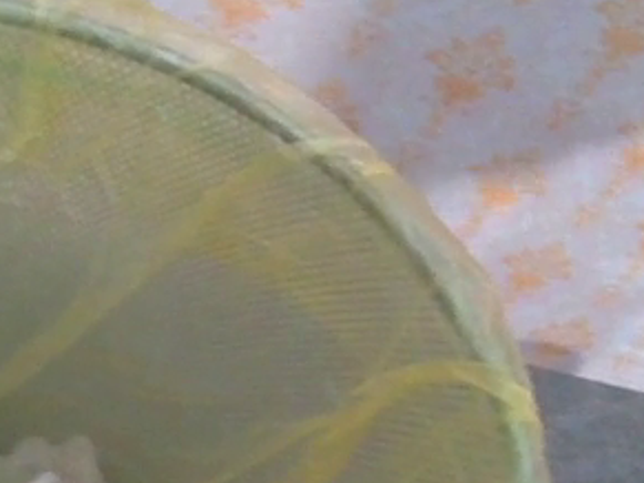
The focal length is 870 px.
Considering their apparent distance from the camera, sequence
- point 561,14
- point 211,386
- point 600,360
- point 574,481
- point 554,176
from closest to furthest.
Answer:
point 211,386 → point 561,14 → point 554,176 → point 574,481 → point 600,360

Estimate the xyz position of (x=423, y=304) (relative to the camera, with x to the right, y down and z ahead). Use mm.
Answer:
(31, 20, 273)

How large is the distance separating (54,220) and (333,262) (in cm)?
10.5

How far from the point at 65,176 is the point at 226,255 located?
0.208 feet

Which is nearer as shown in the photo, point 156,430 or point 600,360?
point 156,430

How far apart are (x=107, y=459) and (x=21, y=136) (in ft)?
0.541

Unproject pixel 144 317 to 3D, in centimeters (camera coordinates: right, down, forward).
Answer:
(-7.0, 3.0, 33.8)

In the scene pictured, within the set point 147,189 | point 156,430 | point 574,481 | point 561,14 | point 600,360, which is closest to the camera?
point 147,189

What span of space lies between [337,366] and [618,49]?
322 millimetres

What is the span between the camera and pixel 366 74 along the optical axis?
521 millimetres

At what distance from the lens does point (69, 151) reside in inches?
11.84

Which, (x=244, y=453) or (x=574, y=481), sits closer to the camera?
(x=244, y=453)

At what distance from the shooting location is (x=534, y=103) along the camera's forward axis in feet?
1.804

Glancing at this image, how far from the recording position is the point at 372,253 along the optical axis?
0.934ft

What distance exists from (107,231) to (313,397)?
3.84 inches

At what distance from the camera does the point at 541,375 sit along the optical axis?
2.406 ft

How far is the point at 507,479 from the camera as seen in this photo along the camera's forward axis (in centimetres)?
23.2

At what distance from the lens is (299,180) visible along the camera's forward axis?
29.2 cm

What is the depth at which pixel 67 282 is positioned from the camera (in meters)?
0.334

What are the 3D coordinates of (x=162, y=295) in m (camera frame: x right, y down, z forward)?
(-0.061, 0.021, 0.332)

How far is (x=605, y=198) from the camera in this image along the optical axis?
0.614 metres

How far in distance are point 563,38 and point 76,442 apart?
35.4 cm

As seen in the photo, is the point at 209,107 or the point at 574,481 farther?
the point at 574,481
